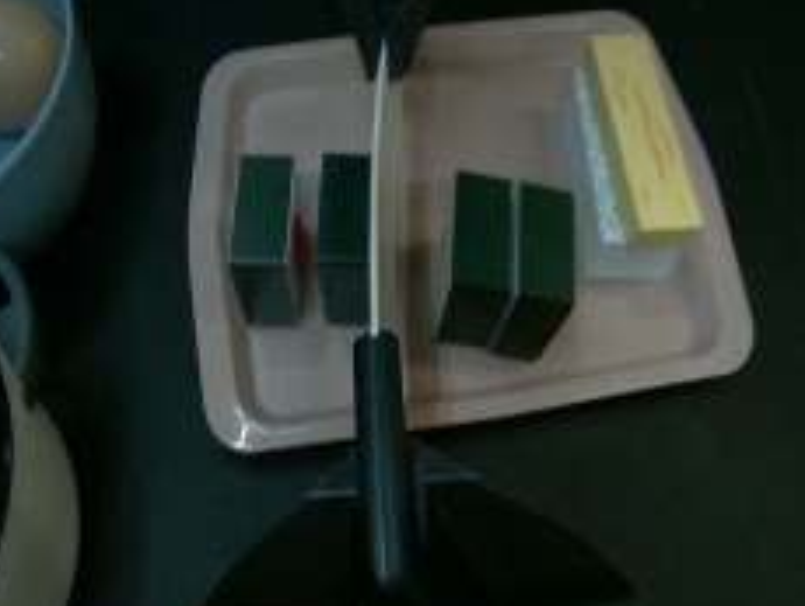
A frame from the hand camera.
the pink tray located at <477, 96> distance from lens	26 centimetres
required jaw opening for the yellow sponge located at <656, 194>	3 centimetres
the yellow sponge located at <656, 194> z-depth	21 centimetres
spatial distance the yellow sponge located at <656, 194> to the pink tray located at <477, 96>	9 centimetres
